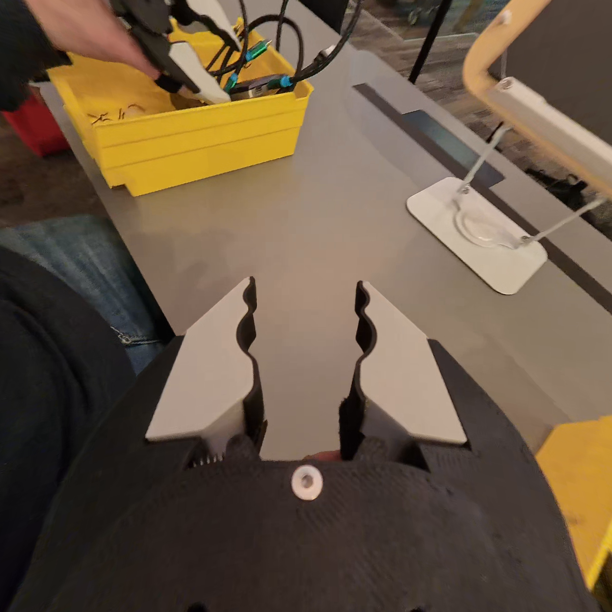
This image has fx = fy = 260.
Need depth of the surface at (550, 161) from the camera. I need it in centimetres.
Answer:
205.2
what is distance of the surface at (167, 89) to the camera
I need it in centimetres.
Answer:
30.3
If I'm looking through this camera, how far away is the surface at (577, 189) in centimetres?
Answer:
148.2
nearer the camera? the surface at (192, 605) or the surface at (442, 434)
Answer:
surface at (192, 605)
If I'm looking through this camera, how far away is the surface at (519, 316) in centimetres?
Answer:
38.0
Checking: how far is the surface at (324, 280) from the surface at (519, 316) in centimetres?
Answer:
29.7
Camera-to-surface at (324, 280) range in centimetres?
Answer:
34.7
